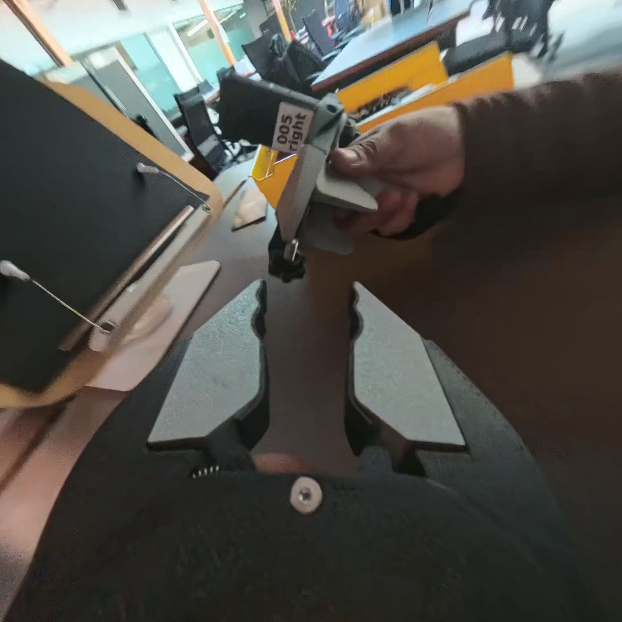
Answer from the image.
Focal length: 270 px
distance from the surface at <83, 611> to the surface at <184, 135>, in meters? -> 3.169m
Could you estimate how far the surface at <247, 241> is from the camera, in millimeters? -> 447mm
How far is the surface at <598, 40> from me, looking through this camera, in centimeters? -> 202.1cm
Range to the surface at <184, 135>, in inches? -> 97.1in
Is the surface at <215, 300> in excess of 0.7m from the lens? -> No
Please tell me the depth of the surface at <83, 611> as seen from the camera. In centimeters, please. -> 3.8cm
